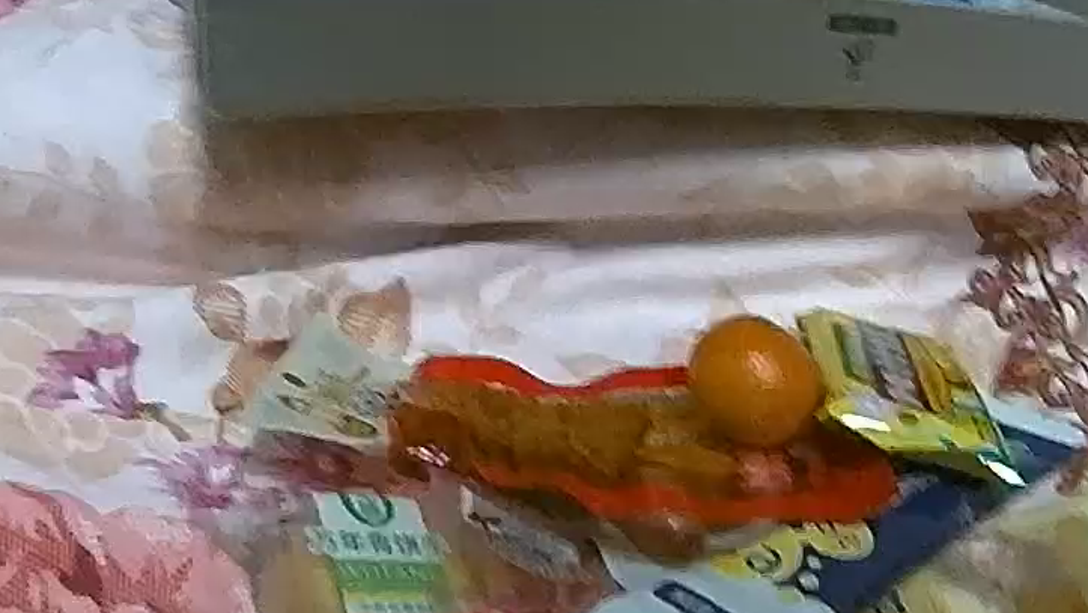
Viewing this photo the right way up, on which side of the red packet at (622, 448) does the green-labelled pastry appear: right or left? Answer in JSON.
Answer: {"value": "left"}
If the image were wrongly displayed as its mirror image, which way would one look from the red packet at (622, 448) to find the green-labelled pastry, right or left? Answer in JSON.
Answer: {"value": "right"}
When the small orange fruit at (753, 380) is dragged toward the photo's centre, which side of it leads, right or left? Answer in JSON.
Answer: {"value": "left"}
